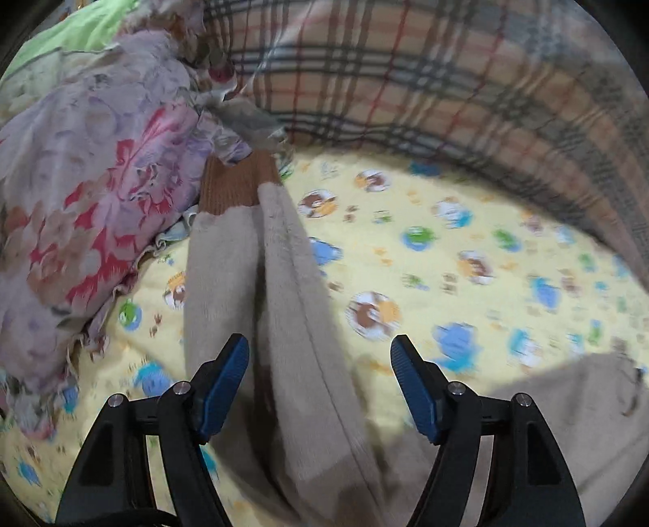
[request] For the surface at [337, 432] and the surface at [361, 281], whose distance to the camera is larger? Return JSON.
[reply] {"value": "surface at [361, 281]"}
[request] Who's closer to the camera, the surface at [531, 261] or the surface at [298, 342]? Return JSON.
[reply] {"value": "surface at [298, 342]"}
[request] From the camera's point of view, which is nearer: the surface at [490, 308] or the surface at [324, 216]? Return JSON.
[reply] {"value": "surface at [490, 308]"}
